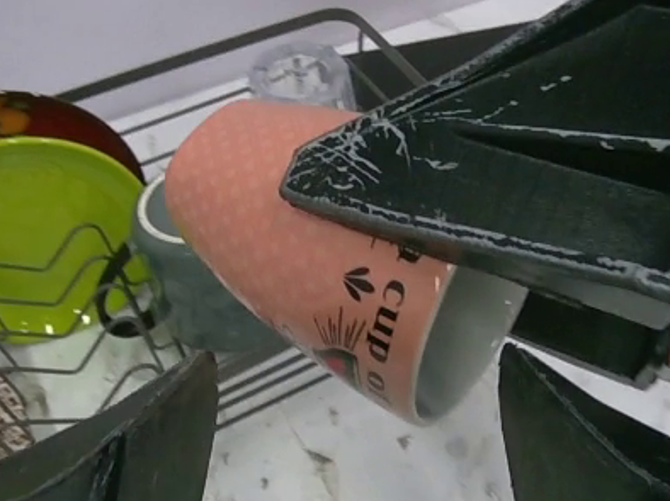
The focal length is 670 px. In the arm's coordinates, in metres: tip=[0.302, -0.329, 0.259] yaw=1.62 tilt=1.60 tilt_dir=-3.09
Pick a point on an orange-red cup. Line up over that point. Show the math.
Orange-red cup: at (410, 325)
Where the gripper would land: (357, 367)
Error right in the picture ≈ 0.011 m
Error up in the picture ≈ -0.004 m
Picture right, in the arm's axes = (cos(yaw), sin(yaw)) = (cos(1.62), sin(1.62)) = (-0.049, 0.999)
Picture up, in the arm's axes = (-sin(yaw), cos(yaw)) = (-0.999, -0.049)
Move = error right × picture right + error up × picture up = 0.011 × (-0.049, 0.999) + (-0.004) × (-0.999, -0.049) = (0.003, 0.011) m
Goal = tip + move = (0.302, -0.329) + (0.003, 0.011) = (0.305, -0.318) m
Length of the move = √(0.003² + 0.011²) = 0.011 m
Lined up to begin with (within 0.02 m)? 0.011 < 0.02, so yes
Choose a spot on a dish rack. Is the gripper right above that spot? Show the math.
Dish rack: at (70, 376)
Where the gripper would land: (357, 367)
Error right in the picture ≈ -0.199 m
Error up in the picture ≈ 0.159 m
Picture right, in the arm's axes = (cos(yaw), sin(yaw)) = (cos(1.62), sin(1.62)) = (-0.049, 0.999)
Picture up, in the arm's axes = (-sin(yaw), cos(yaw)) = (-0.999, -0.049)
Move = error right × picture right + error up × picture up = -0.199 × (-0.049, 0.999) + 0.159 × (-0.999, -0.049) = (-0.149, -0.207) m
Goal = tip + move = (0.302, -0.329) + (-0.149, -0.207) = (0.153, -0.536) m
Length of the move = √((-0.149)² + (-0.207)²) = 0.255 m
Lined up (within 0.02 m)? 0.255 ≥ 0.02, so no
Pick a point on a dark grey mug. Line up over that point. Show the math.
Dark grey mug: at (194, 306)
Where the gripper would land: (357, 367)
Error right in the picture ≈ -0.102 m
Error up in the picture ≈ 0.160 m
Picture right, in the arm's axes = (cos(yaw), sin(yaw)) = (cos(1.62), sin(1.62)) = (-0.049, 0.999)
Picture up, in the arm's axes = (-sin(yaw), cos(yaw)) = (-0.999, -0.049)
Move = error right × picture right + error up × picture up = -0.102 × (-0.049, 0.999) + 0.160 × (-0.999, -0.049) = (-0.155, -0.110) m
Goal = tip + move = (0.302, -0.329) + (-0.155, -0.110) = (0.147, -0.439) m
Length of the move = √((-0.155)² + (-0.110)²) = 0.190 m
Lined up to begin with (within 0.02 m)? 0.190 ≥ 0.02, so no
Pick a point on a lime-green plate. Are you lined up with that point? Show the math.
Lime-green plate: at (5, 201)
Where the gripper would land: (357, 367)
Error right in the picture ≈ -0.207 m
Error up in the picture ≈ 0.200 m
Picture right, in the arm's axes = (cos(yaw), sin(yaw)) = (cos(1.62), sin(1.62)) = (-0.049, 0.999)
Picture up, in the arm's axes = (-sin(yaw), cos(yaw)) = (-0.999, -0.049)
Move = error right × picture right + error up × picture up = -0.207 × (-0.049, 0.999) + 0.200 × (-0.999, -0.049) = (-0.190, -0.217) m
Goal = tip + move = (0.302, -0.329) + (-0.190, -0.217) = (0.112, -0.546) m
Length of the move = √((-0.190)² + (-0.217)²) = 0.288 m
Lined up (within 0.02 m)? 0.288 ≥ 0.02, so no
